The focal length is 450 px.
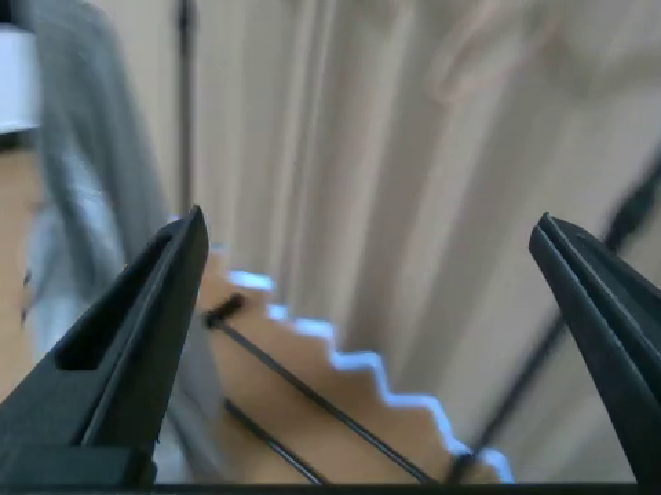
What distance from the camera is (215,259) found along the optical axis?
4.695ft

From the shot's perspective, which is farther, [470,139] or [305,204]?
[305,204]

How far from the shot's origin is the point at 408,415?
3.557ft

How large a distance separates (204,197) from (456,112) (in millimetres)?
785

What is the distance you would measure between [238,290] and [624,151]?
1.02 m

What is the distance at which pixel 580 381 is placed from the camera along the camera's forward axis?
0.86 m

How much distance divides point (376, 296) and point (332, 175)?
309 mm

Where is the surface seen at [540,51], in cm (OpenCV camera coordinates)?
(30.7, -28.6, 64.5)

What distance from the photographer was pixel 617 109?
0.62m

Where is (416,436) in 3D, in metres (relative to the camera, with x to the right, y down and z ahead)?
(0.202, 0.444, 1.044)

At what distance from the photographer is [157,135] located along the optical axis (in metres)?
1.28

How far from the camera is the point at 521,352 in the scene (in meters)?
0.91

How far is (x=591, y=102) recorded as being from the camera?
63.1cm

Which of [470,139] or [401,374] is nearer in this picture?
[470,139]

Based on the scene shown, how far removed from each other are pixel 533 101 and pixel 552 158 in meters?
0.10

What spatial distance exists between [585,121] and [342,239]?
0.57 m

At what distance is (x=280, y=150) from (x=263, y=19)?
0.27 metres

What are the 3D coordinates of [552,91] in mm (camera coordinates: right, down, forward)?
(332, -233, 658)

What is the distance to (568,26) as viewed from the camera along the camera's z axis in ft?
2.00

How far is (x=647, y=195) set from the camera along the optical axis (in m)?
0.42

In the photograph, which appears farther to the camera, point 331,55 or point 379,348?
point 379,348
